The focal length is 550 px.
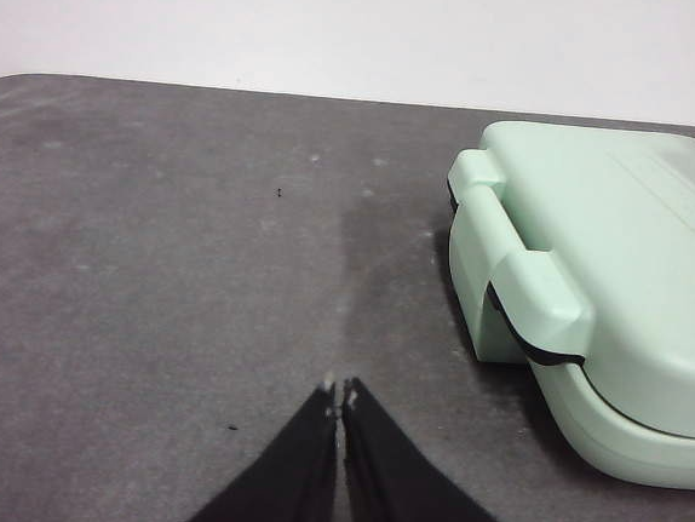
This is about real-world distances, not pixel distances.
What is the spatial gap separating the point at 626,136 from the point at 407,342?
21.5 cm

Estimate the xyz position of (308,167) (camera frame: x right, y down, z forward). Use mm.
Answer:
(-36, -86, 507)

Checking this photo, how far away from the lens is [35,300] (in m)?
0.32

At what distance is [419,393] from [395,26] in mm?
509

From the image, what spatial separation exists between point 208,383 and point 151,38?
521mm

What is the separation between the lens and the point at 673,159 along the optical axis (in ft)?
1.15

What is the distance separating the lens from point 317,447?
89 mm

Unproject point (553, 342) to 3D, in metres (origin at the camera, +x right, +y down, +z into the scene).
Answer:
(0.085, 0.033, 0.227)

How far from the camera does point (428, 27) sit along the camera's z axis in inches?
25.93

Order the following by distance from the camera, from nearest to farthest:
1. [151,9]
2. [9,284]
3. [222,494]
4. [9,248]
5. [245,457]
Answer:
1. [222,494]
2. [245,457]
3. [9,284]
4. [9,248]
5. [151,9]

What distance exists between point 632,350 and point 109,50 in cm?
65.8

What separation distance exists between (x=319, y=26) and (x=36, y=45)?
13.11 inches

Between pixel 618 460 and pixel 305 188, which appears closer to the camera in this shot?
pixel 618 460

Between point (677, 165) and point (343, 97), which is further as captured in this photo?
point (343, 97)

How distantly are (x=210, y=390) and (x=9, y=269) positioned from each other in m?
0.17

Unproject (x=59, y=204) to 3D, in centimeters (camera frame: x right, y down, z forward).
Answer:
(-21.4, -4.2, 40.9)

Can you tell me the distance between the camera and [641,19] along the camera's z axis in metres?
0.67

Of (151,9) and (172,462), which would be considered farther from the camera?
(151,9)

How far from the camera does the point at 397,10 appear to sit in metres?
0.65

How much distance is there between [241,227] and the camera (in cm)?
40.7

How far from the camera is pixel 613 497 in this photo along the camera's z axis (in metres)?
0.24

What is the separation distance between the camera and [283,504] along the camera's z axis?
0.245 feet

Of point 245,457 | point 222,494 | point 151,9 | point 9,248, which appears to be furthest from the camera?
point 151,9
